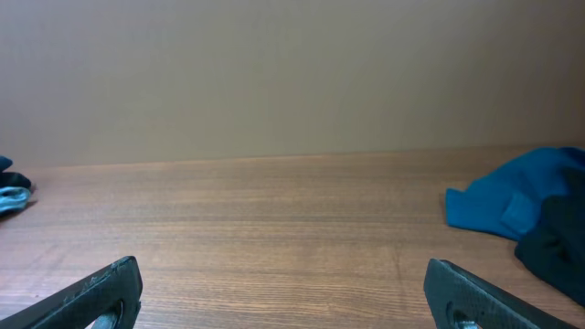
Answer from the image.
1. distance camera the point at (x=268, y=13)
roughly 509mm
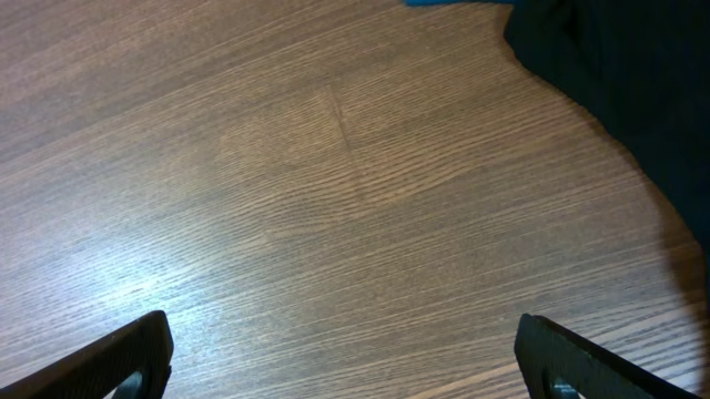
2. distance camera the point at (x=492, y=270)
roughly 228mm
